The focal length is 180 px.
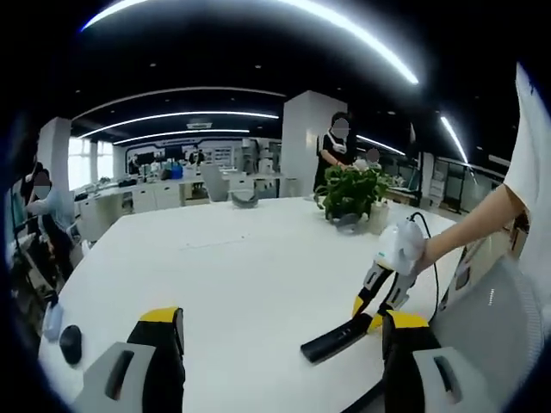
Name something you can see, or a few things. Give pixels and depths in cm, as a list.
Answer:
- remote control [337,339]: 23.8 cm

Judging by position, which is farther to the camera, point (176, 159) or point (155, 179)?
point (176, 159)

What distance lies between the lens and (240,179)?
2.518 meters

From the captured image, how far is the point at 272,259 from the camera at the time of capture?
49.9cm

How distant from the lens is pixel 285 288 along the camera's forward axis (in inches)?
15.12

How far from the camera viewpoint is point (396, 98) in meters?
2.103

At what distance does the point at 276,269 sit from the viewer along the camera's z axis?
0.453m

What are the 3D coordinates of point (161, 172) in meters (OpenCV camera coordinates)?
(-2.028, -0.788, 2.429)

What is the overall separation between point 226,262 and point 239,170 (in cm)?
273.1

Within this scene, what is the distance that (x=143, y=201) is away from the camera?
1.881m

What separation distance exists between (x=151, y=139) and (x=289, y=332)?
519.3cm

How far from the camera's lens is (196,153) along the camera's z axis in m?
3.854

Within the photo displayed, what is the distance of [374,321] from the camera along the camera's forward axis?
257mm

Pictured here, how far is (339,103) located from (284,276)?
2.965m

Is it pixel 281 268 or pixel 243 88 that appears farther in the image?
pixel 243 88

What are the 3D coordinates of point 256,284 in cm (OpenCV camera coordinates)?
(-6.2, 14.5, 39.2)

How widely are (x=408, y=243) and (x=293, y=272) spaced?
0.983 ft

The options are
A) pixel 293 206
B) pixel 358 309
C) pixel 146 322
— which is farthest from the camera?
pixel 293 206
